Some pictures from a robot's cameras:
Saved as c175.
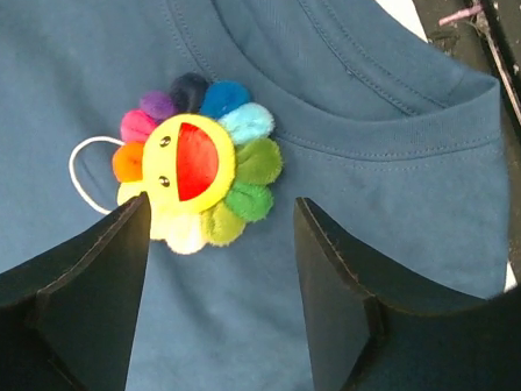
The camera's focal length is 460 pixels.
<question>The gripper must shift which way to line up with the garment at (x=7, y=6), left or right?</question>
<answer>left</answer>
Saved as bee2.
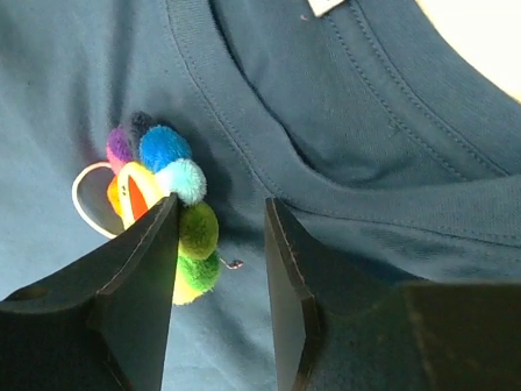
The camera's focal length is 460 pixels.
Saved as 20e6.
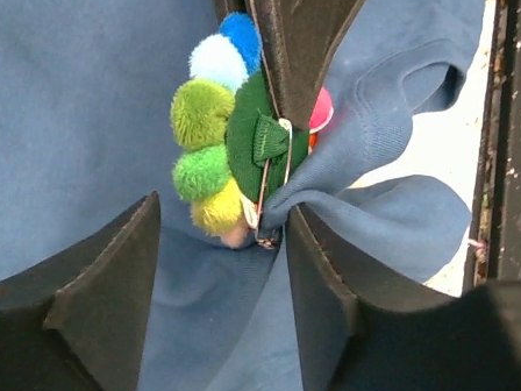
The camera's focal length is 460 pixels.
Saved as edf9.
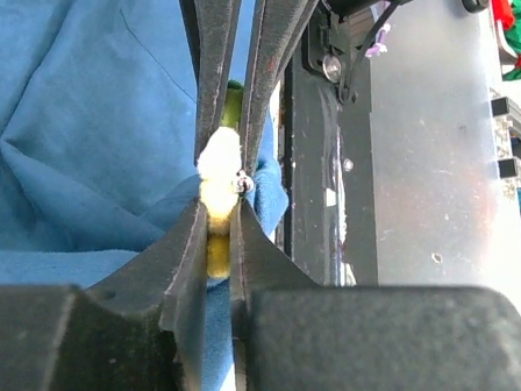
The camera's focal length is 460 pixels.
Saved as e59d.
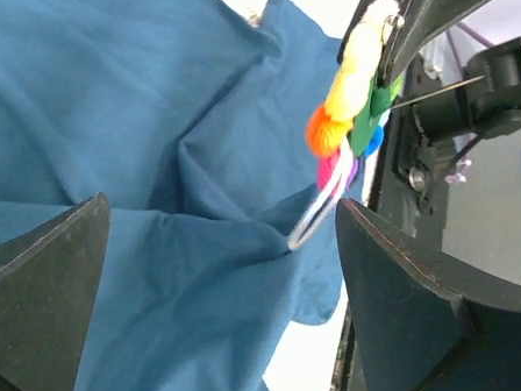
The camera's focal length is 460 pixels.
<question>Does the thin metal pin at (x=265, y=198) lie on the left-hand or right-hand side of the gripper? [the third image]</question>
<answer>right</answer>
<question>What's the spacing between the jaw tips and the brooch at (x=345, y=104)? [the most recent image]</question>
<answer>2.0 inches</answer>
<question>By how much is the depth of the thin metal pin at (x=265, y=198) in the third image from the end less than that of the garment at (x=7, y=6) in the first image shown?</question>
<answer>2.6 inches</answer>
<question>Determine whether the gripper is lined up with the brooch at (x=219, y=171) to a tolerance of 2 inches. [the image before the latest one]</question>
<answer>yep</answer>
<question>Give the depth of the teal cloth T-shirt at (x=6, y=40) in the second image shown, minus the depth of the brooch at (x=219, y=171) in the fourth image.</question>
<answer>2.4 inches</answer>
